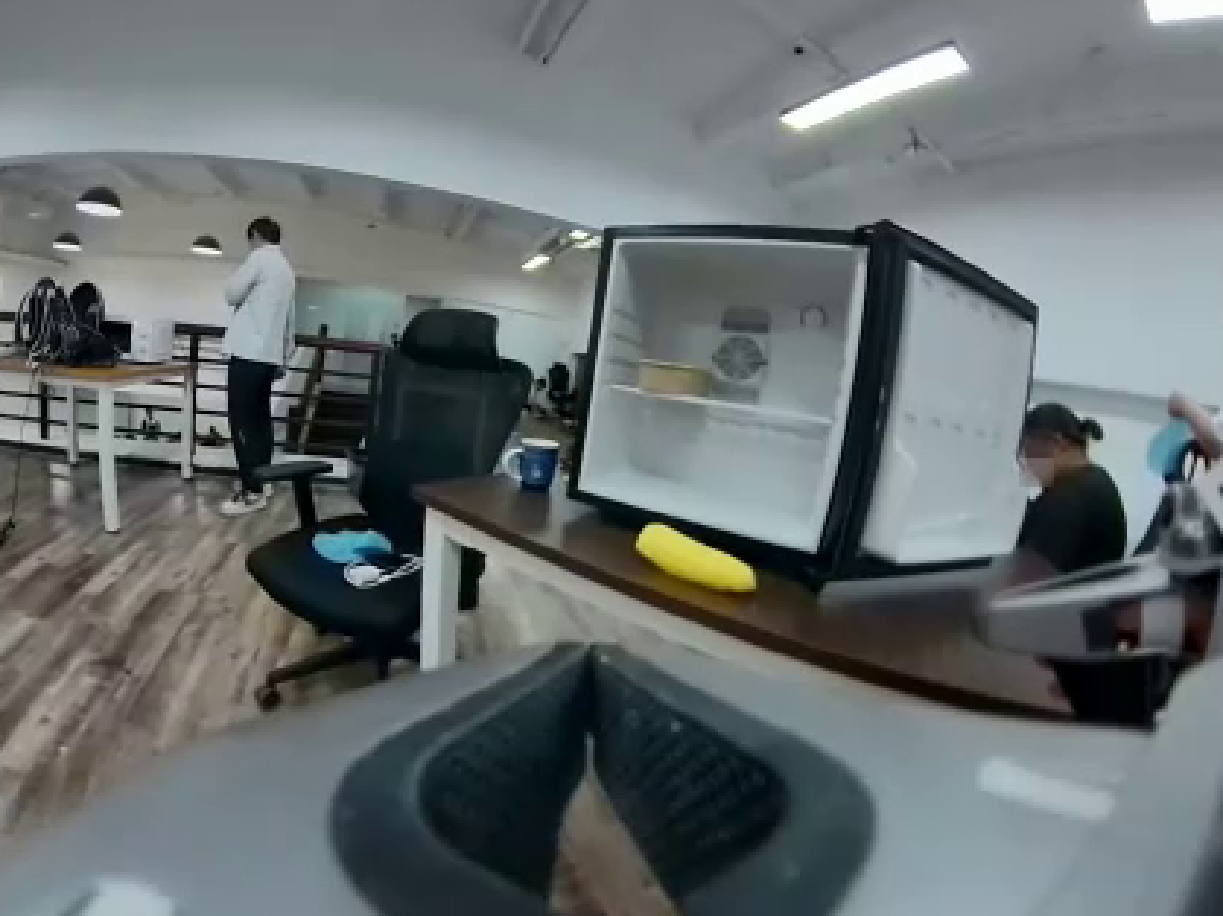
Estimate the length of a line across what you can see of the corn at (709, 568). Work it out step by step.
Real size ≈ 15.4 cm
Opposite edges: (641, 536), (752, 589)
Size in pixels = √((752 - 641)² + (589 - 536)²) = 123 px
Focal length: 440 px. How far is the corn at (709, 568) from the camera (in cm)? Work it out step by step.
Distance from the camera = focal length × real size / size in pixels = 440 × 15.4 / 123 = 55.1 cm
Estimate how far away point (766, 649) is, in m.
0.428
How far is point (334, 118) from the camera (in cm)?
244.4
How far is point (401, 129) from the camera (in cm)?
265.0
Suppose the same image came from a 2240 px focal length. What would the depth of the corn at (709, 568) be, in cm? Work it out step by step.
Distance from the camera = focal length × real size / size in pixels = 2240 × 15.4 / 123 = 280.5 cm
